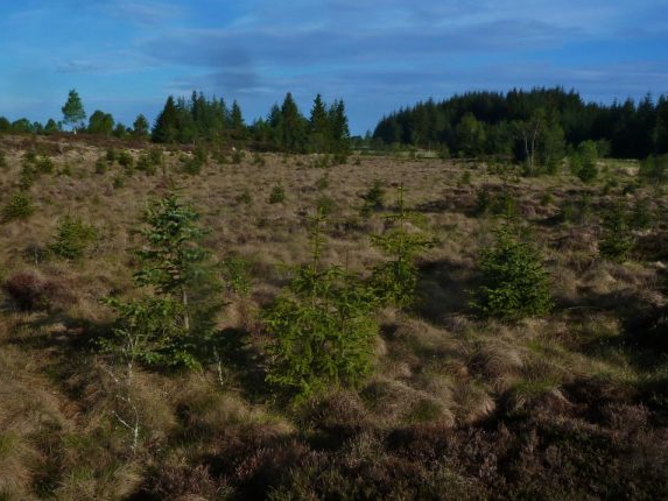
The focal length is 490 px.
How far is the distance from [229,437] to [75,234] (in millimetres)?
9890

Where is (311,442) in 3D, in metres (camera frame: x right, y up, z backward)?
(-0.29, -2.50, -6.35)

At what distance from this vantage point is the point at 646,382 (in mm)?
7188

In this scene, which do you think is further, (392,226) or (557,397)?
(392,226)

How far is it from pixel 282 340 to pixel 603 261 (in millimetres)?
10414

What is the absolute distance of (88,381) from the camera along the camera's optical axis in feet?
24.4

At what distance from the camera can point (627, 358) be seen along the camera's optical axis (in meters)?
8.51

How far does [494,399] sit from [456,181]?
2731 cm

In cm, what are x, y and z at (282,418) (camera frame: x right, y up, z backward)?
(-73, -239, -691)

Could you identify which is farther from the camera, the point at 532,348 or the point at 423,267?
the point at 423,267

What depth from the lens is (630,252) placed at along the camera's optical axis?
14713 mm

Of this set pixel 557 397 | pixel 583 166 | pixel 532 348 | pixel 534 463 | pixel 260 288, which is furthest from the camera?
pixel 583 166

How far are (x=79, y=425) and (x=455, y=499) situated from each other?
4.98 meters

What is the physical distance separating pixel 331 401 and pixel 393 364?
5.51 feet

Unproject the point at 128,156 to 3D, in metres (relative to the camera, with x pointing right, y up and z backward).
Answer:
(-14.45, 6.61, -33.95)

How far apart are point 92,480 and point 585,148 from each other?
176ft

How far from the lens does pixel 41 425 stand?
20.6ft

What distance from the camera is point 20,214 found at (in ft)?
56.7

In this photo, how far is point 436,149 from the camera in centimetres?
7918

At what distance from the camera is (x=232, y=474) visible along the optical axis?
17.6 feet

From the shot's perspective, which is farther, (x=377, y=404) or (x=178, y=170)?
(x=178, y=170)

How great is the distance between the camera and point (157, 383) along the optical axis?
7.62 metres

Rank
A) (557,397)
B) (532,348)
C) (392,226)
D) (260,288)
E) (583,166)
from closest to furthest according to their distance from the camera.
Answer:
(557,397) < (532,348) < (260,288) < (392,226) < (583,166)
